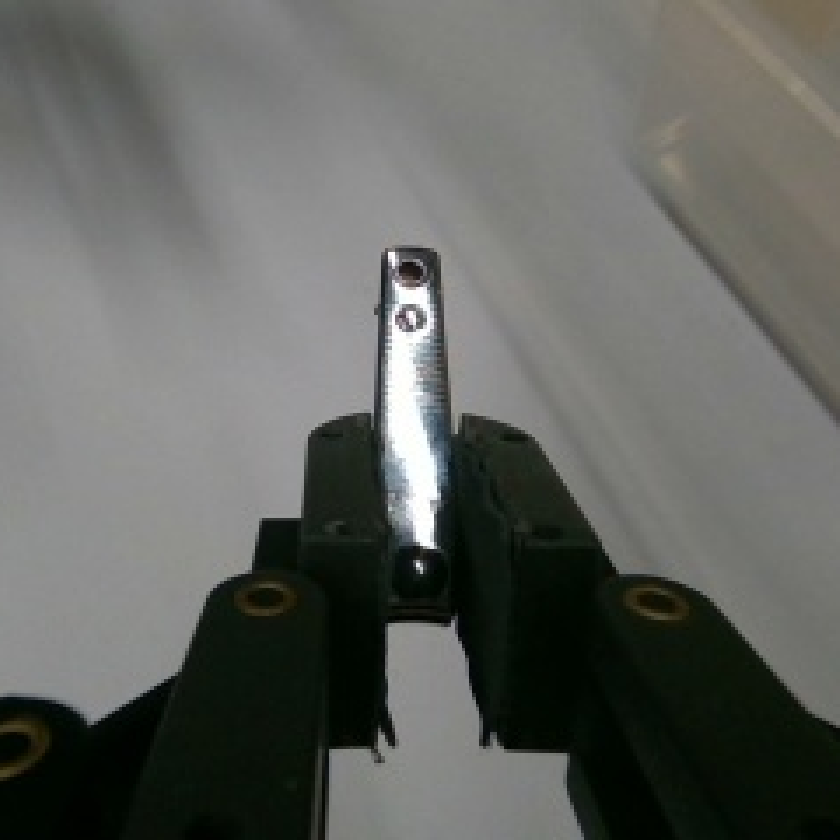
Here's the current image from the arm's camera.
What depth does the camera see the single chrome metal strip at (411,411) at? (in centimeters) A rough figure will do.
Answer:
9 cm
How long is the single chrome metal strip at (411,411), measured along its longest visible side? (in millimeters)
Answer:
46 mm
